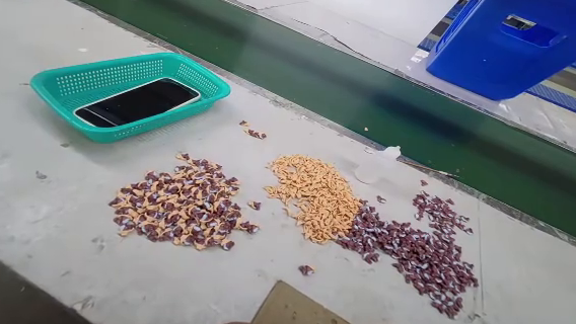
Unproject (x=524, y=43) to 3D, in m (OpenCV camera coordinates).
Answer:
(0.668, -0.434, 0.819)

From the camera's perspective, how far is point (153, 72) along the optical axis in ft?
1.533

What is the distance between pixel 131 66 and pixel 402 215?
1.551ft

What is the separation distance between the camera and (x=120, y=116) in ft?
2.736

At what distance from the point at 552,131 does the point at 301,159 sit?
868 millimetres

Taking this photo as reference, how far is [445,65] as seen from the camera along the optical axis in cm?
91.4

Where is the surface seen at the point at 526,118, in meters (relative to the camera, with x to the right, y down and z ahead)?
(0.707, -0.172, 0.936)

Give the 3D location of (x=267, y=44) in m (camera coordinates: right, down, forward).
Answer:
(-0.053, -0.378, 0.722)

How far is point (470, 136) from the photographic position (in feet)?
2.386

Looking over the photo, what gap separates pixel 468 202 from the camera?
54.9 cm

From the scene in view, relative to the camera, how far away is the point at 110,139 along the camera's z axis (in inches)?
15.43

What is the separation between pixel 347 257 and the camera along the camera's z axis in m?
0.412

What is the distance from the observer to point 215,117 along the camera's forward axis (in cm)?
48.4

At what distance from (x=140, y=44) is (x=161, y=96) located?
40.0 centimetres

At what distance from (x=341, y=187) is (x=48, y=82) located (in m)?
0.410

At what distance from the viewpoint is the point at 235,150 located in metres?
0.457

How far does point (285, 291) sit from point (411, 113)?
20.84 inches
